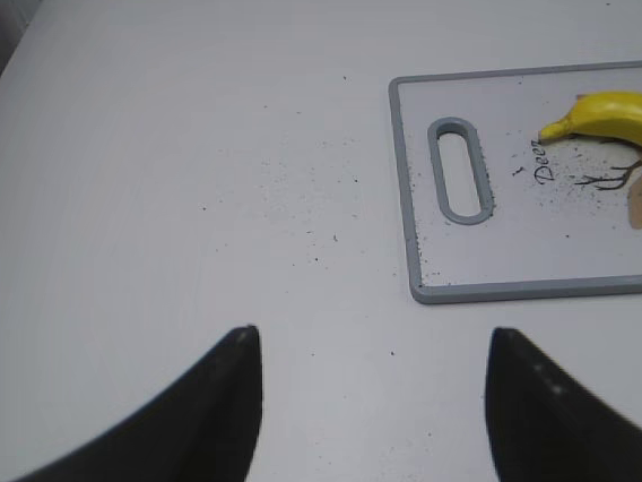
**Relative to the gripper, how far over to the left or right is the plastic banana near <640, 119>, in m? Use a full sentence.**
I need to move sideways to line up with the plastic banana near <640, 119>, and the move is 0.202 m to the right.

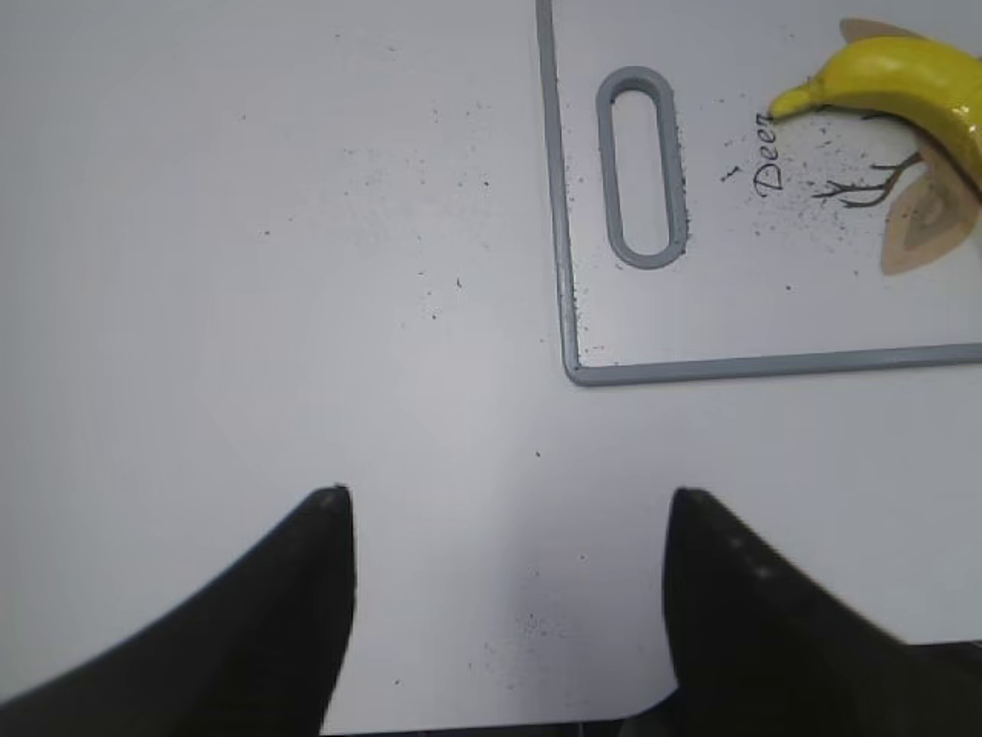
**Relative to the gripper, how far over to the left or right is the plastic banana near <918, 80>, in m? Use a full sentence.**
I need to move sideways to line up with the plastic banana near <918, 80>, and the move is 0.197 m to the right.

